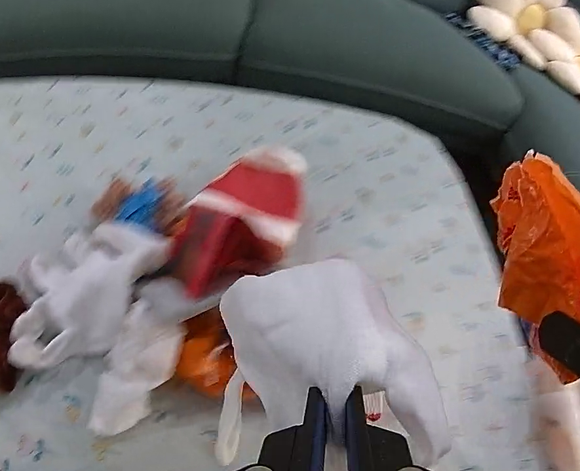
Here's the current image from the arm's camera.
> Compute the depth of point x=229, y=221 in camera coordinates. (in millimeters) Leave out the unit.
216
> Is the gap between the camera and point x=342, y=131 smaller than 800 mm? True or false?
true
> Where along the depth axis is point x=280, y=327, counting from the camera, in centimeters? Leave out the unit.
12.6
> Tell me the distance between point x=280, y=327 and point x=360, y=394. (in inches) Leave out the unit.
1.3
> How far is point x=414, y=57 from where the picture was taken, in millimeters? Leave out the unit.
824
